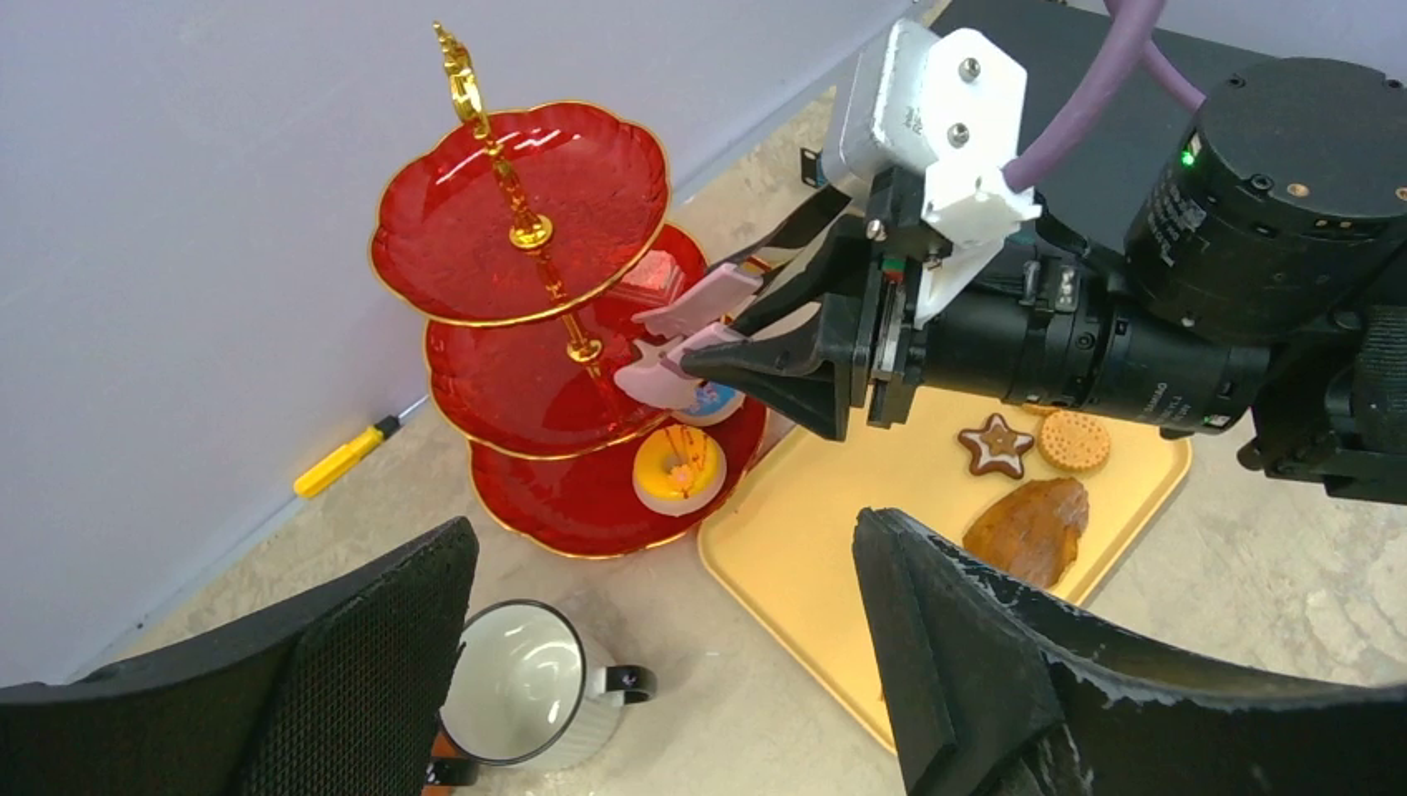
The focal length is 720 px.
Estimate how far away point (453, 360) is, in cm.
45.6
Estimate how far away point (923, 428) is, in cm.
53.4
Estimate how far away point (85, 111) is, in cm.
37.6
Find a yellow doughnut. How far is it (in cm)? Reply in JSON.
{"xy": [681, 465], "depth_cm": 51.0}
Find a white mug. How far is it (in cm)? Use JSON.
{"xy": [540, 689], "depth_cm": 41.8}
